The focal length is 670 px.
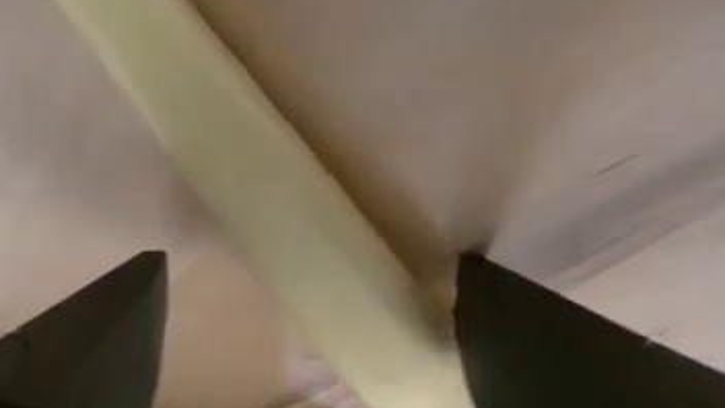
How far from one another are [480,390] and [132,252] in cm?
6.0

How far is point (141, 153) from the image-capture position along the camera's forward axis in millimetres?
93

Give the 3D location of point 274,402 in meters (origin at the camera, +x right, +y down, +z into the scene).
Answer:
(-0.021, 0.046, 0.155)

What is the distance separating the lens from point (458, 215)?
0.103 metres

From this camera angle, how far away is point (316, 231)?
9.1 centimetres

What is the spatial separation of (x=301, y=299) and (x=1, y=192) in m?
0.052

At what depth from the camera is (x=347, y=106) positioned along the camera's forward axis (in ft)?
0.285

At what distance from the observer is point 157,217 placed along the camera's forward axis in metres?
0.104

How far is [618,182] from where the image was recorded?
0.097 meters

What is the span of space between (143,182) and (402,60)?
4.4 centimetres

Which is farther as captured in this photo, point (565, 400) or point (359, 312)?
point (359, 312)

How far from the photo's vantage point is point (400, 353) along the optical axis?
107mm

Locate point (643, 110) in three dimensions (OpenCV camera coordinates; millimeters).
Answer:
(34, -12, 87)

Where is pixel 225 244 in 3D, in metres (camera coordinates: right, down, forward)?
(-0.023, 0.007, 0.109)

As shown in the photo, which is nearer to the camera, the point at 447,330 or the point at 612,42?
the point at 612,42

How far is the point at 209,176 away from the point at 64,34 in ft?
0.083

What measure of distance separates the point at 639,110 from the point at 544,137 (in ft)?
0.037

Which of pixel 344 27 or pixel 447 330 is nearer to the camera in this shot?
pixel 344 27

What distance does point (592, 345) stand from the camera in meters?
0.079

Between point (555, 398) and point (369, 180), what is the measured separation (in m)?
0.037

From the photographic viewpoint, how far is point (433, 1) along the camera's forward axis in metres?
0.075
